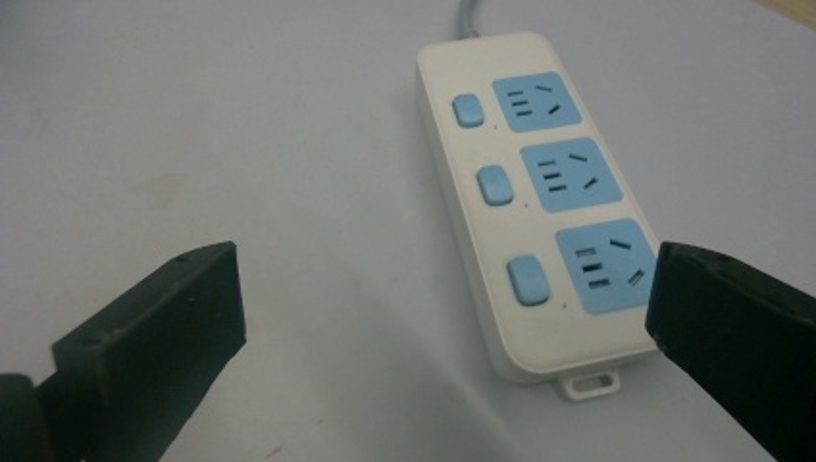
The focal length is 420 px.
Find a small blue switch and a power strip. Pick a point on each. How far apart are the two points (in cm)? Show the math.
Small blue switch: at (528, 278), depth ~ 15.1 cm
Power strip: at (557, 239), depth ~ 15.9 cm
Gap across the image ~ 1.9 cm
Depth gap = 15.9 - 15.1 = 0.8 cm
Straight-line distance = sqrt(gap across the image**2 + depth gap**2) = sqrt(1.9**2 + 0.8**2) = 2.1 cm
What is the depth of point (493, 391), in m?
0.161
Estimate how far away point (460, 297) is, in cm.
18.0
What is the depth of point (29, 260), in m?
0.190
